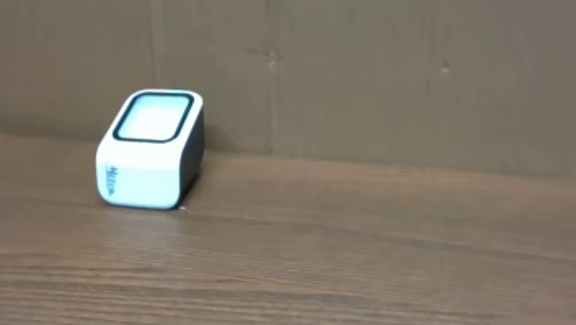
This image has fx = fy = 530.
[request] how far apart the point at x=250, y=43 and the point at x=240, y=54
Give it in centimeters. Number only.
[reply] 1.8
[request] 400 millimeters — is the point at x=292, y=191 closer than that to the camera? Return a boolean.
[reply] False
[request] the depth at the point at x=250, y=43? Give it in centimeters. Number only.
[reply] 60.9
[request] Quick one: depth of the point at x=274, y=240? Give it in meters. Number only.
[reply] 0.475
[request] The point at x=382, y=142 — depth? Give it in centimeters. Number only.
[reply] 61.9
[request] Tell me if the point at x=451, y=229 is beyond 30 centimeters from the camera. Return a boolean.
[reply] True
